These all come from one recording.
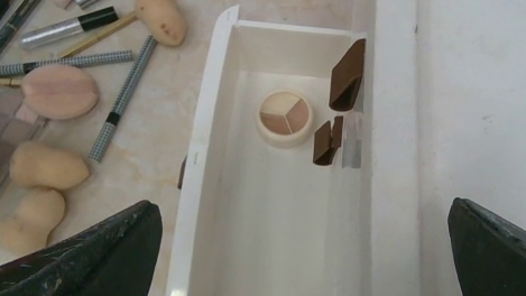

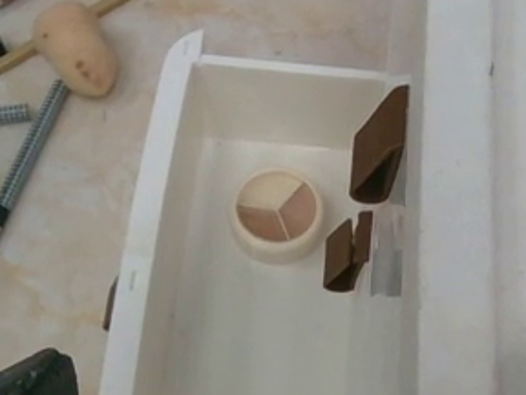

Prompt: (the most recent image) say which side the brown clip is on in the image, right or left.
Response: right

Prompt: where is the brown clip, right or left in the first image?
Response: right

